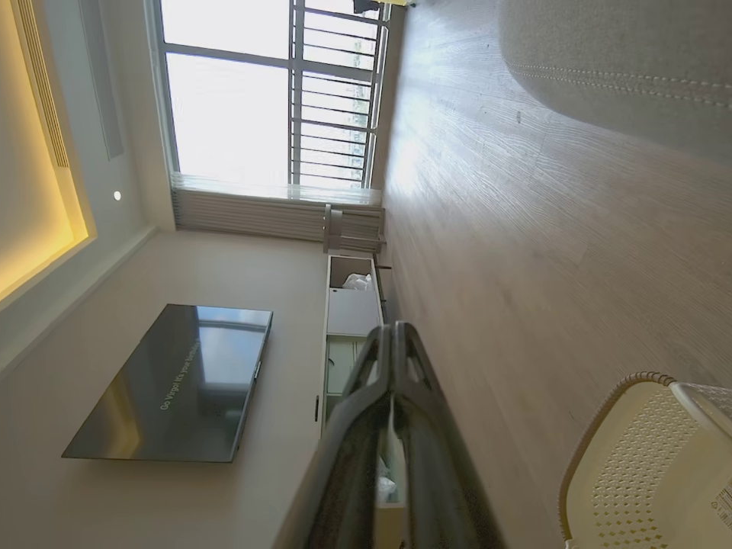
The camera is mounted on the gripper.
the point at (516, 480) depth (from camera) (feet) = 3.1
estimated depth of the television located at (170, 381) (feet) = 6.7
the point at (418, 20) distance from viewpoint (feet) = 7.7
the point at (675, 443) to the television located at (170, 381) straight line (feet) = 7.1
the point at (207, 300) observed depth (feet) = 9.2
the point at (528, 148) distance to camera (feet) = 3.2
